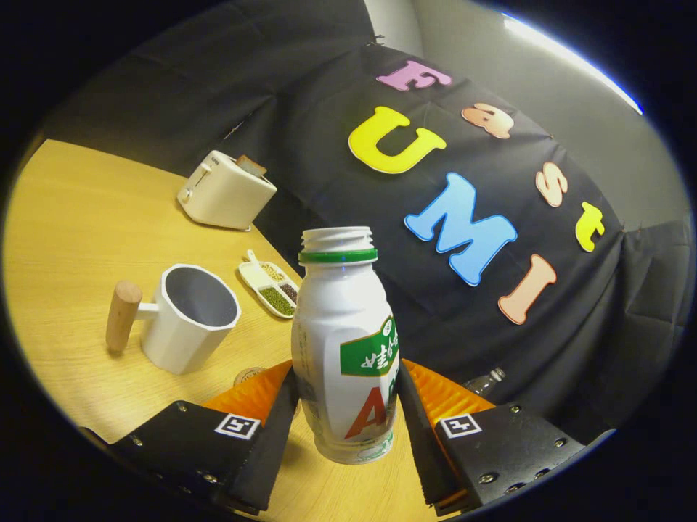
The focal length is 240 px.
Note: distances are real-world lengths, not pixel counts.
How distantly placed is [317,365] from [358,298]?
0.04 metres

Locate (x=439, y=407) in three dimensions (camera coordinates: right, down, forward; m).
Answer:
(0.039, 0.072, 0.079)

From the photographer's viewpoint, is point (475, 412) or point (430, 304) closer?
point (475, 412)

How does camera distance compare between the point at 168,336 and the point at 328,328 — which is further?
the point at 168,336

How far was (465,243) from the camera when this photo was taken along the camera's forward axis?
77.0 centimetres

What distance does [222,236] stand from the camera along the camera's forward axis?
650 millimetres

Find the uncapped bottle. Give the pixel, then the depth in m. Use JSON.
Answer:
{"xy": [343, 341], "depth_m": 0.096}

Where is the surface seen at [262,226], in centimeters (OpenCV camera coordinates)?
(-35.5, -16.5, 93.2)

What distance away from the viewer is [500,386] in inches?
26.27

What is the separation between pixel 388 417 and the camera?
0.11 meters

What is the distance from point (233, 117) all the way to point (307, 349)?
1.29 metres

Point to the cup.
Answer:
(190,318)

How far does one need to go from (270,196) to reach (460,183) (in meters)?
0.69

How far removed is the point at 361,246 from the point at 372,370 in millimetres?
65

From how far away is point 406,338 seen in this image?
0.80m

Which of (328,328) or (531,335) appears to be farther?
(531,335)

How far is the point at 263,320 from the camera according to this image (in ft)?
1.38

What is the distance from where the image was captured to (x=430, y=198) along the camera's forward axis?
79.7cm

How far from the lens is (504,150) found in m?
0.74
